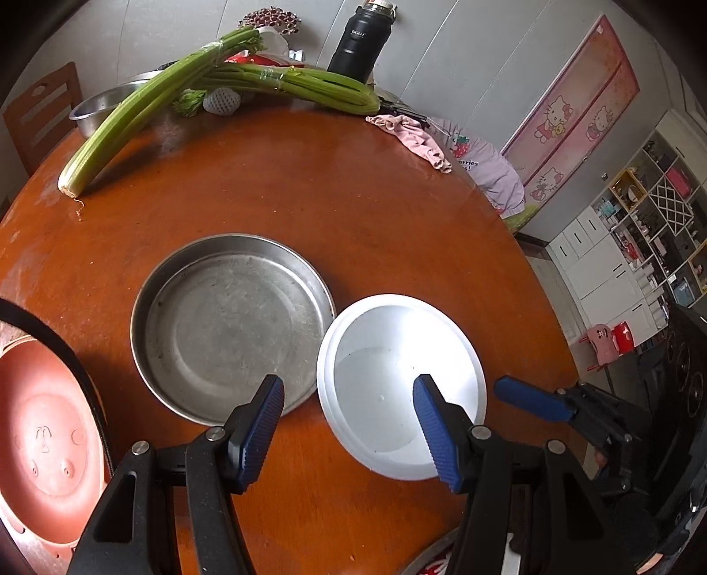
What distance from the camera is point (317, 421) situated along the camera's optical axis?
161 mm

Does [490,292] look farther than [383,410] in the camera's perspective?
Yes

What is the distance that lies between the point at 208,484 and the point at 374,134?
53.3 centimetres

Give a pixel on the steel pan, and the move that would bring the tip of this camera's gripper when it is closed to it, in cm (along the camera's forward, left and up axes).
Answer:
(230,323), offset (4.1, 8.1, 2.5)

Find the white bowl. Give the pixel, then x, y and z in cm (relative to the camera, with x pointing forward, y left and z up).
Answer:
[398, 381], at (18.5, -3.4, -5.1)

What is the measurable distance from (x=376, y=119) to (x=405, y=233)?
0.322 m

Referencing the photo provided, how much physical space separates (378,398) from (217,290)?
0.136m

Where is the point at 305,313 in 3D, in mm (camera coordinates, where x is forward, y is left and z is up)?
(191, 32, -3)

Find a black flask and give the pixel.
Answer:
(358, 44)

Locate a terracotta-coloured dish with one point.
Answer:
[44,438]

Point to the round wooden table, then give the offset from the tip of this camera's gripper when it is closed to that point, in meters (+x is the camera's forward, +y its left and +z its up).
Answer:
[354, 199], offset (0.161, -0.004, 0.159)

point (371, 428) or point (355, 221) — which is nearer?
point (371, 428)

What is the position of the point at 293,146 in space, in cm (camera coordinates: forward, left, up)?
(31.6, 7.7, 22.1)

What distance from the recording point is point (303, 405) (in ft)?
0.535

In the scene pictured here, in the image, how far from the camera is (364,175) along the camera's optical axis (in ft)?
1.077

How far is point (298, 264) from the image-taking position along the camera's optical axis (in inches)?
7.56

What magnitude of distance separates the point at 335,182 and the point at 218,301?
8.03 inches

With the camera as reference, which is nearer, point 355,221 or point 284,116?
point 355,221

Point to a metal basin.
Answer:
(97, 111)

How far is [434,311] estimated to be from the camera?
168mm

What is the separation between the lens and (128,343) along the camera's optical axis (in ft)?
0.449

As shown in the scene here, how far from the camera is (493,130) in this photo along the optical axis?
1078 mm

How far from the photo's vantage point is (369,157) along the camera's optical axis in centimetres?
36.5
